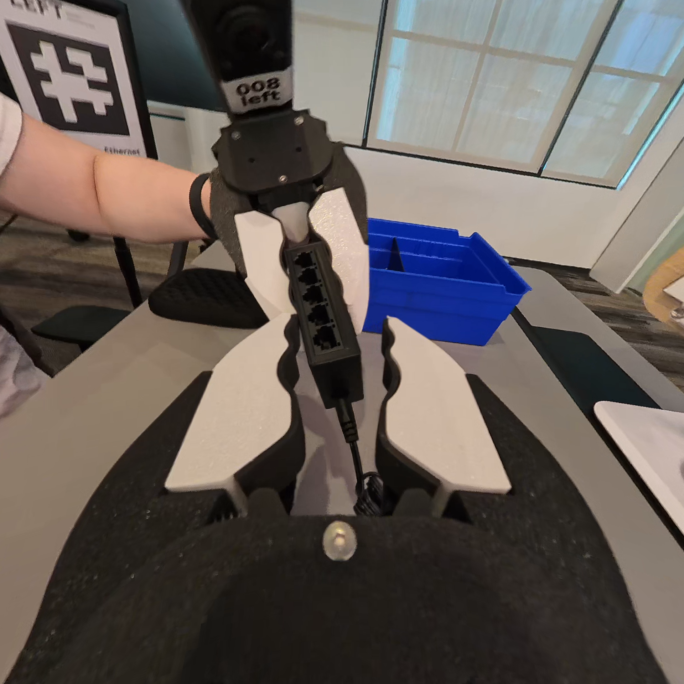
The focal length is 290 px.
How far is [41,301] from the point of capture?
1.51 meters

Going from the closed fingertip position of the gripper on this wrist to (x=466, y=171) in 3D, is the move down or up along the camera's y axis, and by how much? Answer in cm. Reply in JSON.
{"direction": "up", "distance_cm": 147.2}

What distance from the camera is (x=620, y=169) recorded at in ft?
8.13

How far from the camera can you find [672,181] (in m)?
2.31

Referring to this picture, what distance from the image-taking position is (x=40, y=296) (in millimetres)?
1538

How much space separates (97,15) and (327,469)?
91.9 cm

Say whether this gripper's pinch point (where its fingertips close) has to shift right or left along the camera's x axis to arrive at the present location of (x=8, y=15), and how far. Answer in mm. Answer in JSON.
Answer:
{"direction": "left", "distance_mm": 563}

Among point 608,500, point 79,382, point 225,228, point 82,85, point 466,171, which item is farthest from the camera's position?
point 466,171

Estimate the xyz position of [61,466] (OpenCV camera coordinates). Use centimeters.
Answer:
(-22.1, 9.8, 22.6)

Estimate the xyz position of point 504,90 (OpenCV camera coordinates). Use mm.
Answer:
(1256, -1937, 2212)

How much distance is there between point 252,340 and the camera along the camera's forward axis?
106mm

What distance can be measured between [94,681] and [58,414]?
0.32m

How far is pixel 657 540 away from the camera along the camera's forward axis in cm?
23.6

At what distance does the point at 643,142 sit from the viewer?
2359 millimetres

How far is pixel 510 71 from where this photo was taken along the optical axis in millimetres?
2146

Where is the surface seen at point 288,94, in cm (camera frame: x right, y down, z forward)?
(-3.2, -14.7, 17.1)

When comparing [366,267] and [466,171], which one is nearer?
[366,267]

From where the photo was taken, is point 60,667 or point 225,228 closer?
point 60,667

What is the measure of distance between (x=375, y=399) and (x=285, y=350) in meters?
0.23

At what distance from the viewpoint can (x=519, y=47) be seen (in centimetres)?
206.7

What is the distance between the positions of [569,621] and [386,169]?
2923mm

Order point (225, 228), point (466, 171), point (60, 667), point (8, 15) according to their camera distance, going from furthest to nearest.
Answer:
point (466, 171), point (8, 15), point (225, 228), point (60, 667)

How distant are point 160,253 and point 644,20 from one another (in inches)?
147.78

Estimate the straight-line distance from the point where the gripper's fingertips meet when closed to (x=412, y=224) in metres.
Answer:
0.43

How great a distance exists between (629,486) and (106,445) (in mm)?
474

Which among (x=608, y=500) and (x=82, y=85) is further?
(x=82, y=85)

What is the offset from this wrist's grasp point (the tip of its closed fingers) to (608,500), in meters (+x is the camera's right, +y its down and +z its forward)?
(0.241, 0.153, 0.116)
